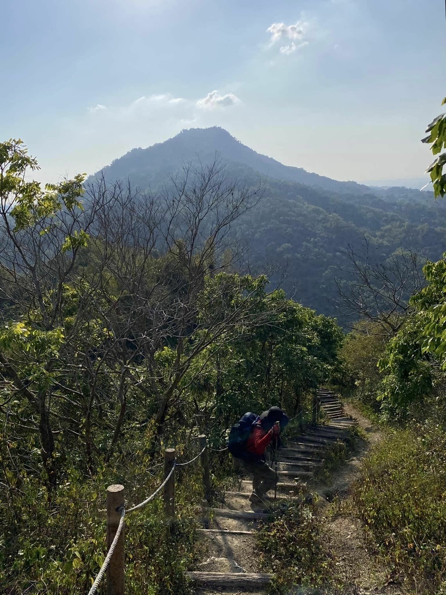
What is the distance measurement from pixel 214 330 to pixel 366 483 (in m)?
3.58

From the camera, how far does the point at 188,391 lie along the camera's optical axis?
7.93 metres

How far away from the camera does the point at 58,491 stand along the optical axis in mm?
3547

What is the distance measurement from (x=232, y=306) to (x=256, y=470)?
3.72 meters

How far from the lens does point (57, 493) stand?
355 centimetres

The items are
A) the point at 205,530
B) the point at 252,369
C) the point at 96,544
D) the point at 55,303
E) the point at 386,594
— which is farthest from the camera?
the point at 252,369

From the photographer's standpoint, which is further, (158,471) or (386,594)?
(158,471)

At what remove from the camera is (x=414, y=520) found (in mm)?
4250

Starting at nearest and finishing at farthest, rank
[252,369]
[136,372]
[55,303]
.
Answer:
[55,303] → [136,372] → [252,369]

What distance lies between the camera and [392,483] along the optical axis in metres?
5.21

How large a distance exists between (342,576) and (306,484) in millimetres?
3128

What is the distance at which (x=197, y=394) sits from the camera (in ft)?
28.2

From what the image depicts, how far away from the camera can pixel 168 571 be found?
138 inches

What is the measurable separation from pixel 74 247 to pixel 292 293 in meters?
5.80

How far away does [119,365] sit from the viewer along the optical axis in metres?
6.94

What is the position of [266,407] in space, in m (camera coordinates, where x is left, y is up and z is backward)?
(-0.98, -2.48, -8.83)

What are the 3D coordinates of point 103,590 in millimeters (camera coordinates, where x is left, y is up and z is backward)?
(852, -2089, -2795)

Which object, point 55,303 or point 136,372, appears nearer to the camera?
point 55,303

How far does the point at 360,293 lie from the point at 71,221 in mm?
12480

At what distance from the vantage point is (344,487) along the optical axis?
669cm

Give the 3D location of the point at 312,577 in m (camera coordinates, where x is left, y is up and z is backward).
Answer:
(-0.84, -2.63, -3.67)

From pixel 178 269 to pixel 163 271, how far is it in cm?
38

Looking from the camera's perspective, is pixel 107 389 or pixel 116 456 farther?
pixel 107 389
